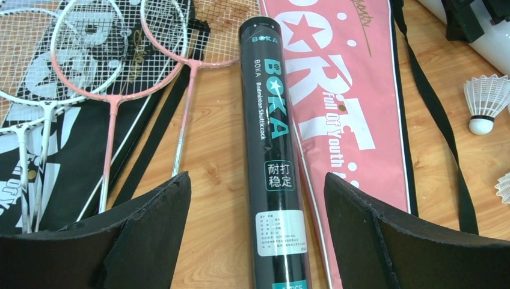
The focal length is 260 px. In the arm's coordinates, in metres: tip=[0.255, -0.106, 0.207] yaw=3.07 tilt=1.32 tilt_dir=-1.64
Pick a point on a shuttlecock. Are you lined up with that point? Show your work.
Shuttlecock: pixel (486, 90)
Spot straight below the gripper: (259, 217)
Gap right in the image ≈ 0.318 m
Gap up in the image ≈ 0.179 m
Image right, in the arm's axes = (cos(yaw), sin(yaw)) = (cos(3.07), sin(3.07)) = (-0.997, 0.072)
Image up, in the arm's axes = (-sin(yaw), cos(yaw)) = (-0.072, -0.997)
Move = gap right × image right + gap up × image up = 0.318 × (-0.997, 0.072) + 0.179 × (-0.072, -0.997) = (-0.330, -0.156) m
Goal = tip + move = (0.255, -0.106) + (-0.330, -0.156) = (-0.075, -0.262) m
Length of the move = √((-0.330)² + (-0.156)²) = 0.365 m
Lined up (within 0.02 m)? 0.365 ≥ 0.02, so no
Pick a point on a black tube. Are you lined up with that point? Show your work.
Black tube: pixel (276, 215)
Spot straight below the gripper: (259, 217)
Gap right in the image ≈ 0.018 m
Gap up in the image ≈ 0.002 m
Image right, in the arm's axes = (cos(yaw), sin(yaw)) = (cos(3.07), sin(3.07)) = (-0.997, 0.072)
Image up, in the arm's axes = (-sin(yaw), cos(yaw)) = (-0.072, -0.997)
Move = gap right × image right + gap up × image up = 0.018 × (-0.997, 0.072) + 0.002 × (-0.072, -0.997) = (-0.018, -0.001) m
Goal = tip + move = (0.255, -0.106) + (-0.018, -0.001) = (0.237, -0.107) m
Length of the move = √((-0.018)² + (-0.001)²) = 0.018 m
Lined up (within 0.02 m)? 0.018 < 0.02, so yes
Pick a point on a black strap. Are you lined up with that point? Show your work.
Black strap: pixel (468, 225)
Spot straight below the gripper: (259, 217)
Gap right in the image ≈ 0.265 m
Gap up in the image ≈ 0.000 m
Image right, in the arm's axes = (cos(yaw), sin(yaw)) = (cos(3.07), sin(3.07)) = (-0.997, 0.072)
Image up, in the arm's axes = (-sin(yaw), cos(yaw)) = (-0.072, -0.997)
Move = gap right × image right + gap up × image up = 0.265 × (-0.997, 0.072) + 0.000 × (-0.072, -0.997) = (-0.264, 0.019) m
Goal = tip + move = (0.255, -0.106) + (-0.264, 0.019) = (-0.009, -0.087) m
Length of the move = √((-0.264)² + 0.019²) = 0.265 m
Lined up (within 0.02 m)? 0.265 ≥ 0.02, so no
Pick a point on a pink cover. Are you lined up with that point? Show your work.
Pink cover: pixel (335, 30)
Spot straight below the gripper: (259, 217)
Gap right in the image ≈ 0.127 m
Gap up in the image ≈ 0.321 m
Image right, in the arm's axes = (cos(yaw), sin(yaw)) = (cos(3.07), sin(3.07)) = (-0.997, 0.072)
Image up, in the arm's axes = (-sin(yaw), cos(yaw)) = (-0.072, -0.997)
Move = gap right × image right + gap up × image up = 0.127 × (-0.997, 0.072) + 0.321 × (-0.072, -0.997) = (-0.150, -0.311) m
Goal = tip + move = (0.255, -0.106) + (-0.150, -0.311) = (0.105, -0.417) m
Length of the move = √((-0.150)² + (-0.311)²) = 0.345 m
Lined up (within 0.02 m)? 0.345 ≥ 0.02, so no
